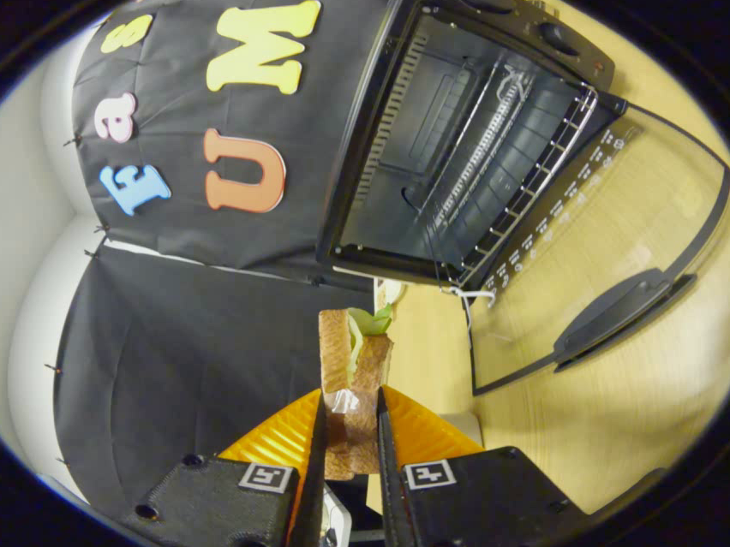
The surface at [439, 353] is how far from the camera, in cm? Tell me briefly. From the lens, the surface at [439, 353] is about 36.8 cm away.
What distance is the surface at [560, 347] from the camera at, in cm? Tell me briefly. The distance from the camera to the surface at [560, 347] is 17.8 cm.
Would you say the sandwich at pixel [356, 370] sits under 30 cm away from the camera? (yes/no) yes
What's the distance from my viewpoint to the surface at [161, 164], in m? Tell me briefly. From the viewpoint of this photo, the surface at [161, 164] is 0.621 m away.
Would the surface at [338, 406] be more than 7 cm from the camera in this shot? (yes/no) yes
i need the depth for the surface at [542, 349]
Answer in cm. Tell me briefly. Along the camera's viewing axis, the surface at [542, 349] is 19.8 cm out.
